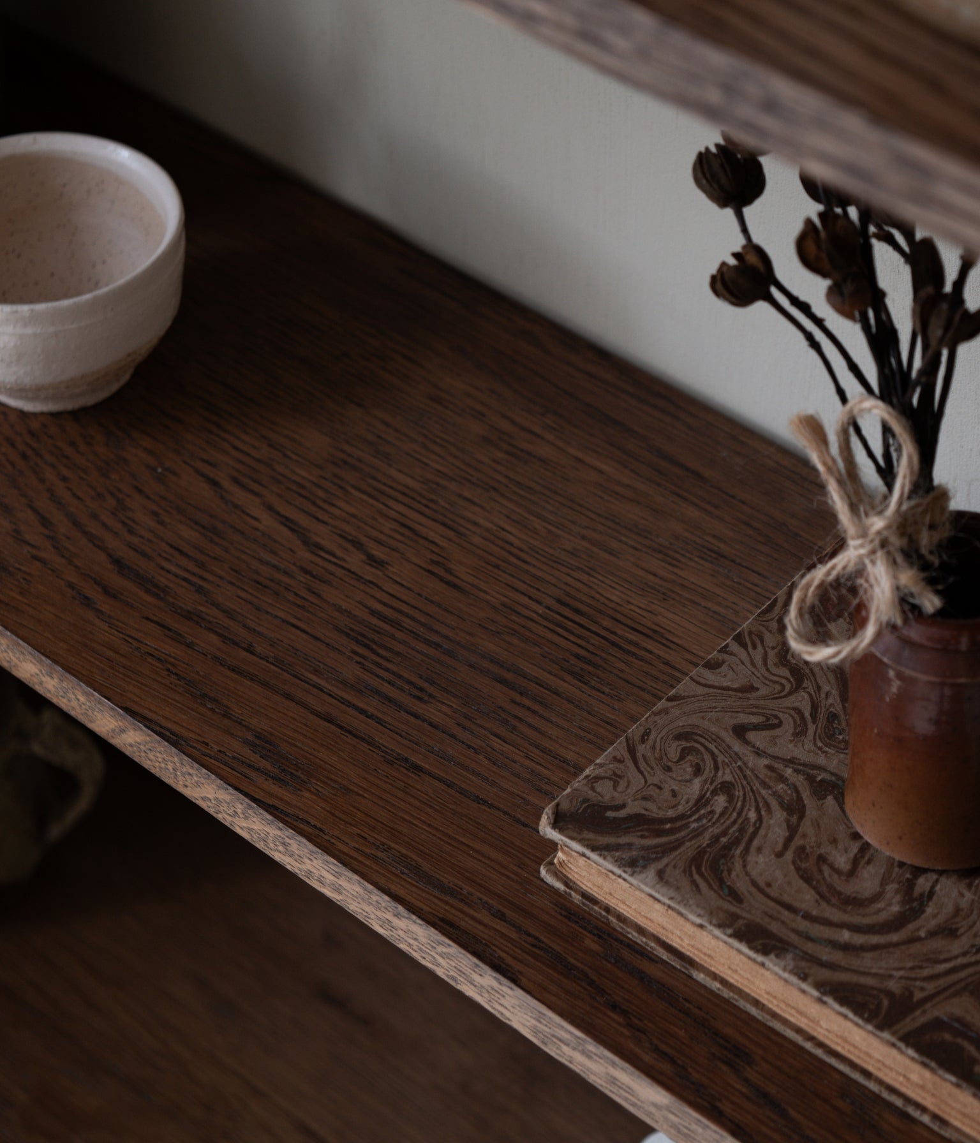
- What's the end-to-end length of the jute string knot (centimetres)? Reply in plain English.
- About 8.0 cm.
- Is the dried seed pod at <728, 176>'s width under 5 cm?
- yes
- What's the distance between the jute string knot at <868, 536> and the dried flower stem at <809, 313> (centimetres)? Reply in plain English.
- About 8.3 cm, straight-line.
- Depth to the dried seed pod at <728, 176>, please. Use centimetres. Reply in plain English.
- Estimated at 65.9 cm.
